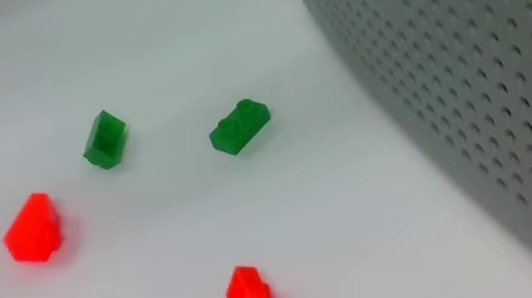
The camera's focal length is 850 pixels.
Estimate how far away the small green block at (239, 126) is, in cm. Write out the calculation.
Real size ≈ 3.3 cm
Edge pixels: (218, 149), (260, 104)
Apparent size = √((260 - 218)² + (149 - 104)²) = 62 px
Depth = focal length · real size / apparent size = 850 · 3.3 / 62 = 45.2 cm
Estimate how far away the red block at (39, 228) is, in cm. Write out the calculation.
Real size ≈ 3.0 cm
Edge pixels: (19, 260), (53, 208)
Apparent size = √((53 - 19)² + (260 - 208)²) = 62 px
Depth = focal length · real size / apparent size = 850 · 3.0 / 62 = 41.1 cm
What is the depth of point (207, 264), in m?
0.389
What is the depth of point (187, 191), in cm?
43.4
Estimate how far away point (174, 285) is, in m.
0.385
